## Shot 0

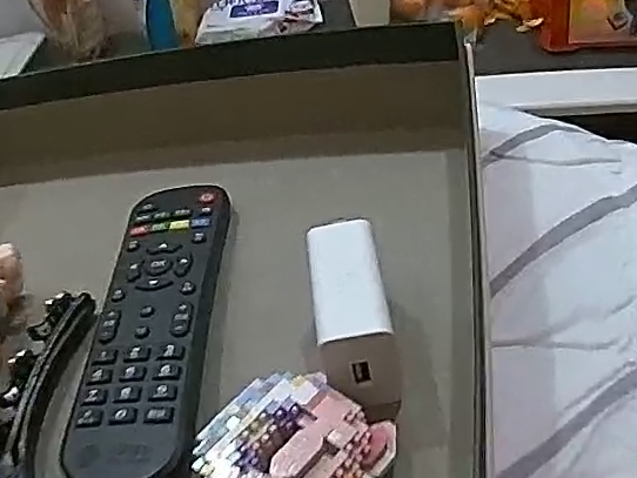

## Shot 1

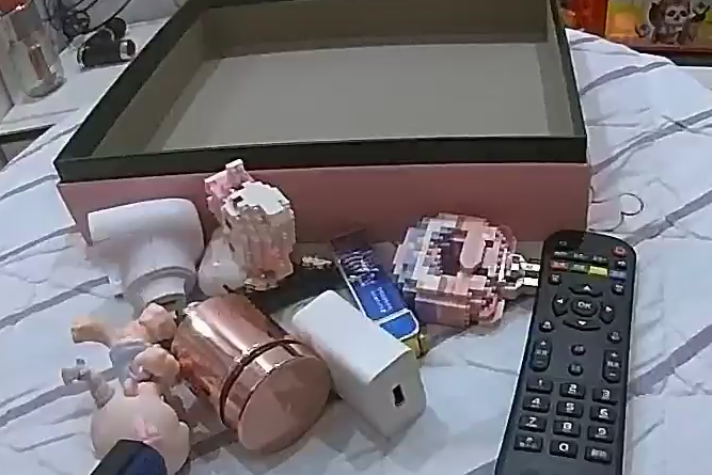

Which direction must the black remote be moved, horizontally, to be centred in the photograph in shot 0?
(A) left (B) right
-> B
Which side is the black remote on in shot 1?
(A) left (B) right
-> B
